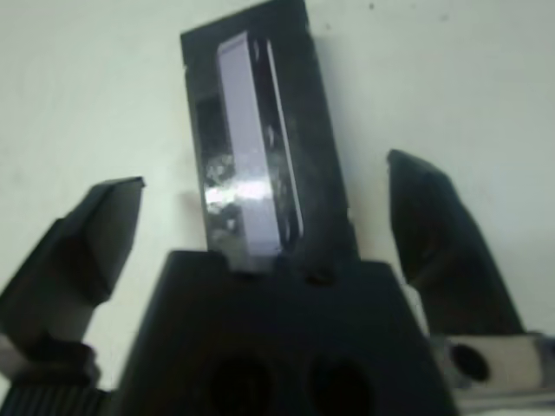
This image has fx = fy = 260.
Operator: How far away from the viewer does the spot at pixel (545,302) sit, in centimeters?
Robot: It's about 8.5 centimeters away.
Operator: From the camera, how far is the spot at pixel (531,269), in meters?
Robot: Estimated at 0.087 meters.
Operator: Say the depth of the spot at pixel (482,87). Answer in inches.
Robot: Approximately 3.7 inches.
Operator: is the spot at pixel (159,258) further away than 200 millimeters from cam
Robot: No.
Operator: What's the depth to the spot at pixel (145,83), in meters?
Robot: It's 0.122 meters away.
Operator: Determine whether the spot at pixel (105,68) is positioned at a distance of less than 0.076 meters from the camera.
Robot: No.
